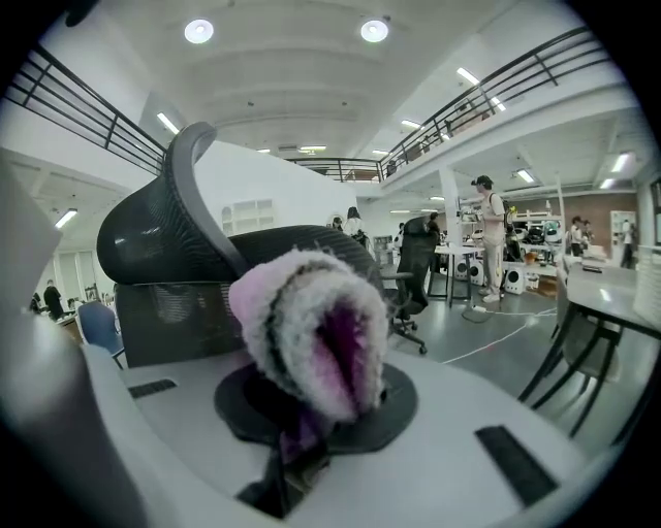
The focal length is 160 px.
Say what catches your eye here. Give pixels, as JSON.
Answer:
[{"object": "curved chair", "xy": [165, 241]}, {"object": "fluffy purple cloth", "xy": [308, 328]}]

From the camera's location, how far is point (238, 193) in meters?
2.462

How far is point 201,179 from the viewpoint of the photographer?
230.2 cm

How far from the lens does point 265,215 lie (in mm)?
2600

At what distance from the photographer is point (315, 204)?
9.525 feet

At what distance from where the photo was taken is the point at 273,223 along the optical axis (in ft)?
8.690

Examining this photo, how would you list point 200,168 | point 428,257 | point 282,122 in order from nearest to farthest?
point 428,257 < point 200,168 < point 282,122

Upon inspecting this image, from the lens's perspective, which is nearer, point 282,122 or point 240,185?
point 240,185

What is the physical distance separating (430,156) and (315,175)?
253.2 cm

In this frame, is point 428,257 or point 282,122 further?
point 282,122

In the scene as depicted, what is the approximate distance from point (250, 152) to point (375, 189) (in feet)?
12.597

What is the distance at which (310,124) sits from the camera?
4877 mm

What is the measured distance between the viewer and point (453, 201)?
97.40 inches

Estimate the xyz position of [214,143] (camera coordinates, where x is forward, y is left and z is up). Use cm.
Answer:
(227.5, 216.9, 237.9)

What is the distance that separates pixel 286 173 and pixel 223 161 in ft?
4.156

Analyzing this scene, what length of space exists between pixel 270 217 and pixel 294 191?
68.4cm

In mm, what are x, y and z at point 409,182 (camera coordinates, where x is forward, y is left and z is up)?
(3493, -2239, 2108)

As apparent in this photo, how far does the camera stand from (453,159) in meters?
2.162
